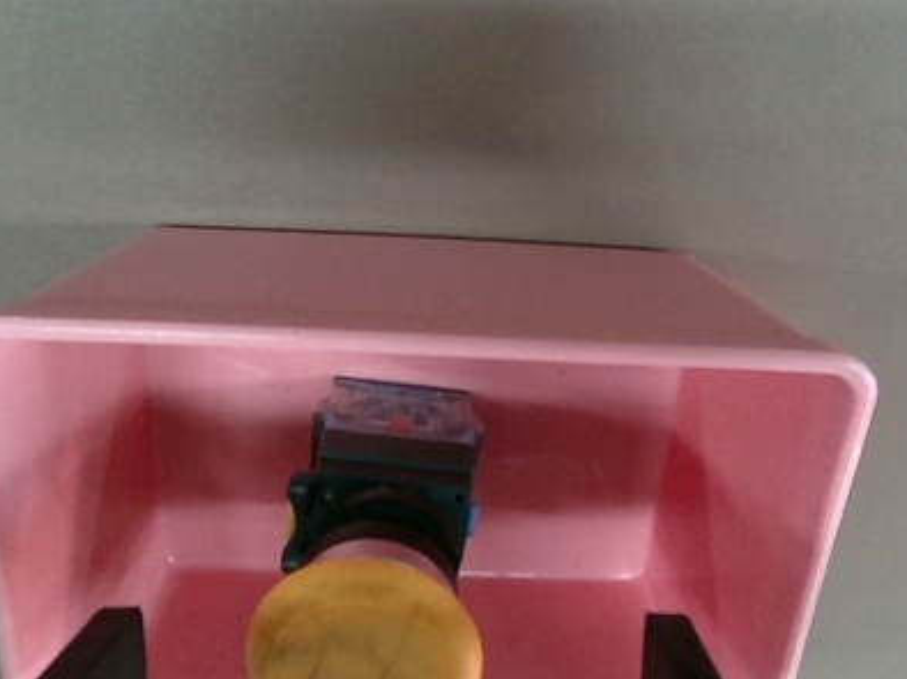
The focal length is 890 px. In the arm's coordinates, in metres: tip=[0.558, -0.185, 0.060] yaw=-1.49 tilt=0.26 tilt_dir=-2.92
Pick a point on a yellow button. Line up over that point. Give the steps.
Yellow button: pixel (364, 661)
Spot straight below the gripper: (402, 638)
Gap right in the picture ≈ -0.005 m
Gap up in the picture ≈ 0.011 m, ignoring height (the point only appears below the landing spot because of the viewpoint)
Picture right, in the arm's axes = (cos(yaw), sin(yaw)) = (cos(-1.49), sin(-1.49)) = (0.081, -0.997)
Picture up, in the arm's axes = (-sin(yaw), cos(yaw)) = (0.997, 0.081)
Move = gap right · picture right + gap up · picture up = -0.005 · (0.081, -0.997) + 0.011 · (0.997, 0.081) = (0.011, 0.006) m
New position = tip + move = (0.558, -0.185) + (0.011, 0.006) = (0.569, -0.179) m
Length of the move = √(0.011² + 0.006²) = 0.013 m
Lined up before the move (within 0.02 m)? 0.013 < 0.02, so yes
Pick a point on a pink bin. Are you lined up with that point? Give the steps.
Pink bin: pixel (42, 426)
Spot straight below the gripper: (402, 638)
Gap right in the picture ≈ -0.063 m
Gap up in the picture ≈ 0.039 m
Picture right, in the arm's axes = (cos(yaw), sin(yaw)) = (cos(-1.49), sin(-1.49)) = (0.081, -0.997)
Picture up, in the arm's axes = (-sin(yaw), cos(yaw)) = (0.997, 0.081)
Move = gap right · picture right + gap up · picture up = -0.063 · (0.081, -0.997) + 0.039 · (0.997, 0.081) = (0.034, 0.066) m
New position = tip + move = (0.558, -0.185) + (0.034, 0.066) = (0.592, -0.119) m
Length of the move = √(0.034² + 0.066²) = 0.074 m
Lined up (within 0.02 m)? 0.074 ≥ 0.02, so no
